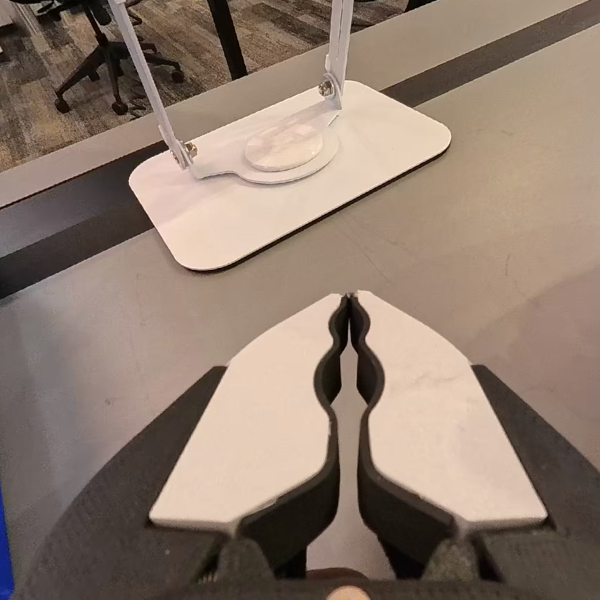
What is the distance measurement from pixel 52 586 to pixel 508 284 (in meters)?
0.221

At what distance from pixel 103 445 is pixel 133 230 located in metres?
0.166

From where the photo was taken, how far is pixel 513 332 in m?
0.194

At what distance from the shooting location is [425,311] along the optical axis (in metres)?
0.215

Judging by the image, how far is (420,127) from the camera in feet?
1.070

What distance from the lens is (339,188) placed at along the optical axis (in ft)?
0.969

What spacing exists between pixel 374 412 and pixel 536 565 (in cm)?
3.7

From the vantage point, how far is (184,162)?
12.78 inches

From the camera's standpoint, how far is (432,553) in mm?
62

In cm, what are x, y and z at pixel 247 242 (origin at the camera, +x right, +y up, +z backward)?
(-3.2, 3.7, -27.8)

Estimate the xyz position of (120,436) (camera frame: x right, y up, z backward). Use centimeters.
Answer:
(-8.5, -6.7, -20.7)

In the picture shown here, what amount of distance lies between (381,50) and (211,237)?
30.6 cm

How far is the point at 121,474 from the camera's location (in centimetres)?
7.2

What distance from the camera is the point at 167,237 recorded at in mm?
298

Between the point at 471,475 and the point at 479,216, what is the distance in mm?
224

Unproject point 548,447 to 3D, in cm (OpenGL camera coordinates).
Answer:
(4.6, -2.7, -6.7)

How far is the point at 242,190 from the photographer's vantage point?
31.8 centimetres
